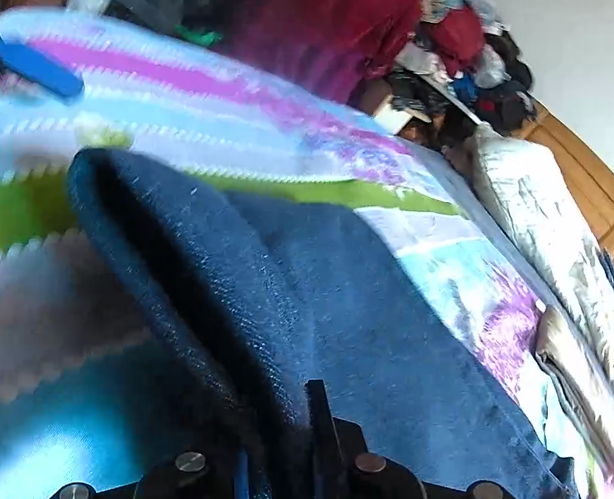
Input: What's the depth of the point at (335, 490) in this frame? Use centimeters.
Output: 6.8 centimeters.
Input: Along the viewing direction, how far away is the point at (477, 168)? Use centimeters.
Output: 107.6 centimeters.
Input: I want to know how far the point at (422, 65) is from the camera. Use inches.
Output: 45.7 inches.
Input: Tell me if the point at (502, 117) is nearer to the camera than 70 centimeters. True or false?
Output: False.
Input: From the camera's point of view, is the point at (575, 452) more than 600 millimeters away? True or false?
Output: False.
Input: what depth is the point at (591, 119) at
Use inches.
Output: 47.8 inches.
